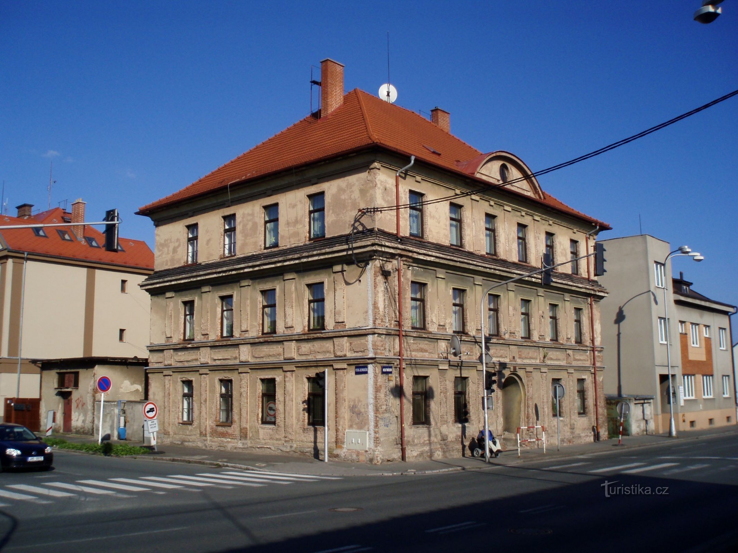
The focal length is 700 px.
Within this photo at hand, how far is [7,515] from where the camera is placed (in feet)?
41.4

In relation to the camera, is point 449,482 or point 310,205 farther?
point 310,205

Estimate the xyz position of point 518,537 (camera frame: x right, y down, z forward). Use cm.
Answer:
(219, 383, 1030)

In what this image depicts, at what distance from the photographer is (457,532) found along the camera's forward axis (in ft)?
35.1

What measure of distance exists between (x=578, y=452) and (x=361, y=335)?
10.8 metres

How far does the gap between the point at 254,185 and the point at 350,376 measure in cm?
940

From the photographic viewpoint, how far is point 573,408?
33.6 meters

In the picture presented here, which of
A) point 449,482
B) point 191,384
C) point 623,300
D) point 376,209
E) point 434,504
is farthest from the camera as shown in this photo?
point 623,300

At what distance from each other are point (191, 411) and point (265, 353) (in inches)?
224

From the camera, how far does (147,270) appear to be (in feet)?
173

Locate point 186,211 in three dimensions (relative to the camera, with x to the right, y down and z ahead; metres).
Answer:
(-8.31, -2.95, 31.98)

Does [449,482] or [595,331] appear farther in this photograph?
[595,331]

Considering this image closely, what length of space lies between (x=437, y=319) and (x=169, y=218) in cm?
1410

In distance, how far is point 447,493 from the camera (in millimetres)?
15594

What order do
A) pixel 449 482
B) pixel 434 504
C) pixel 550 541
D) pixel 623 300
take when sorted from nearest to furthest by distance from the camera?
1. pixel 550 541
2. pixel 434 504
3. pixel 449 482
4. pixel 623 300

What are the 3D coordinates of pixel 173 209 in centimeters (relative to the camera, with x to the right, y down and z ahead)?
(-907, -309, 3259)

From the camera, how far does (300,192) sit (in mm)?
27172

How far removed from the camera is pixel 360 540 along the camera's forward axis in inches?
396

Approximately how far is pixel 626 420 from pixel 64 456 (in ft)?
93.4

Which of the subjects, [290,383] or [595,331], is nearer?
[290,383]

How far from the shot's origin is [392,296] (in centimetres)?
2477

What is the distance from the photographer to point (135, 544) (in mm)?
9820

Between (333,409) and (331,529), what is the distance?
45.9 feet
